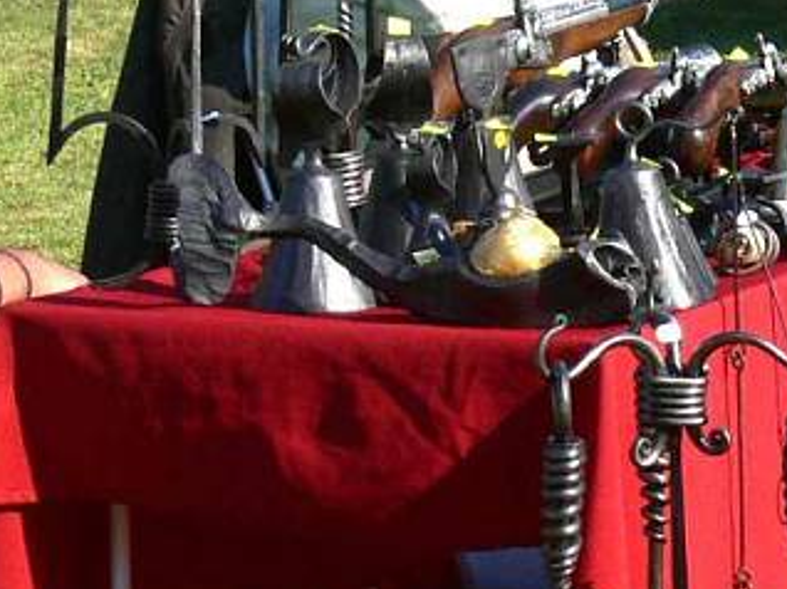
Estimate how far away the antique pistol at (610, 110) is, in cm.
301.6
